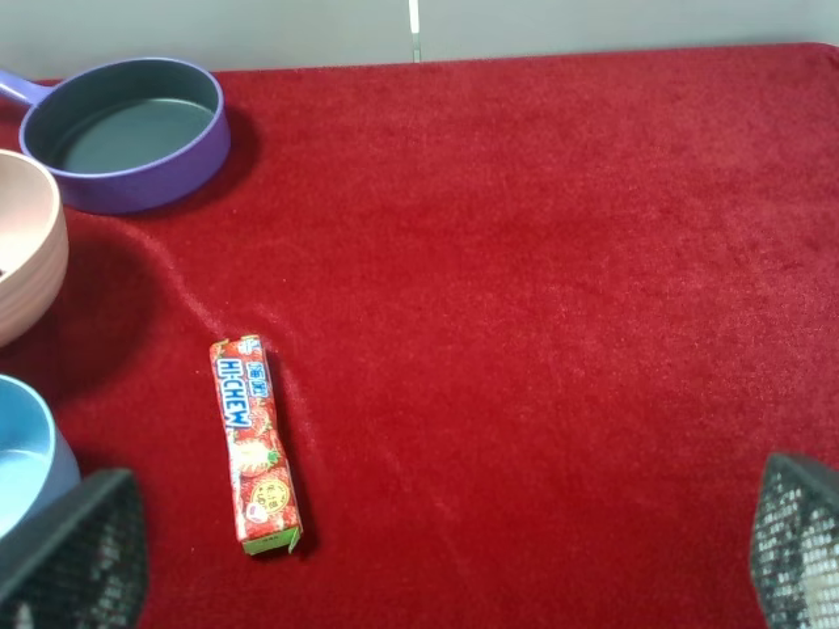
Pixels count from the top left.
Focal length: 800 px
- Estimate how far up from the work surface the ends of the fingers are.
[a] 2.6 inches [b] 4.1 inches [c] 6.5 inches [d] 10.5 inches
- d
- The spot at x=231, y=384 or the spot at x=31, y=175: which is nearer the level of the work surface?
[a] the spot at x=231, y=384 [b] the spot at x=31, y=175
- a
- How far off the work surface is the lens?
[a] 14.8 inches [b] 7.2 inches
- a
